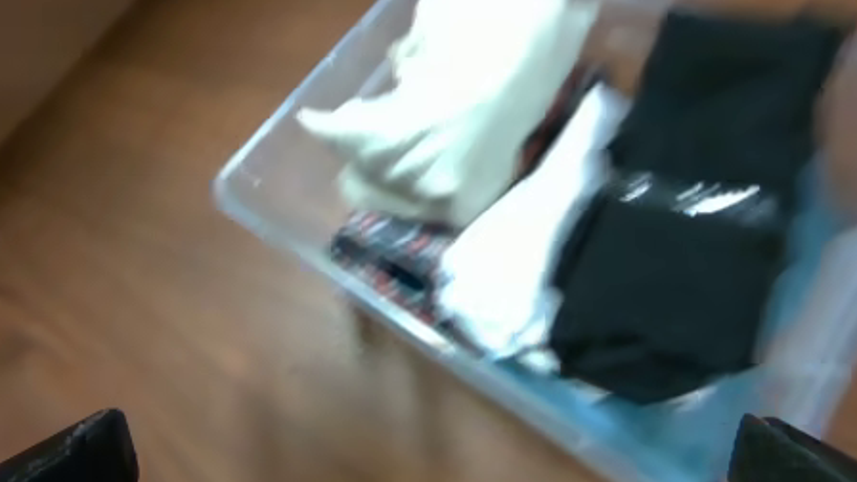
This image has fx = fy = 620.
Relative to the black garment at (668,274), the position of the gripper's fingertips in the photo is lower.
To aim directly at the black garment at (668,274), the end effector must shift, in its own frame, down.
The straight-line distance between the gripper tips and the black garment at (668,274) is 245 millimeters.
